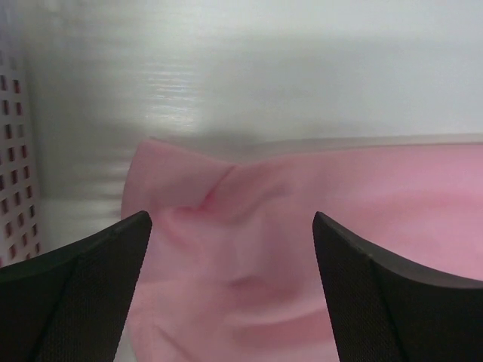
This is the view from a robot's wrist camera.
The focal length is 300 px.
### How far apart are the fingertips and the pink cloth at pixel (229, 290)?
68 mm

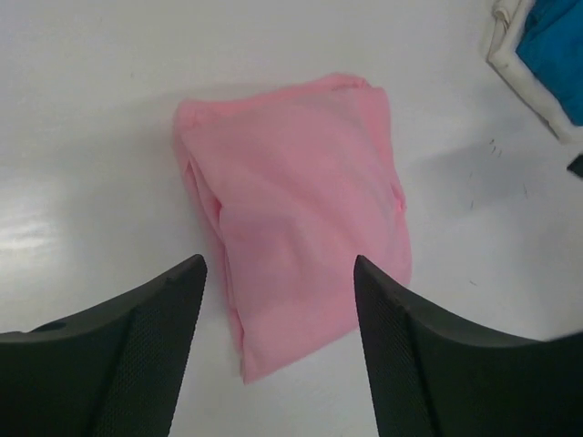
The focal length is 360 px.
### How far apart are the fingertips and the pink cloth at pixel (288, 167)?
115 mm

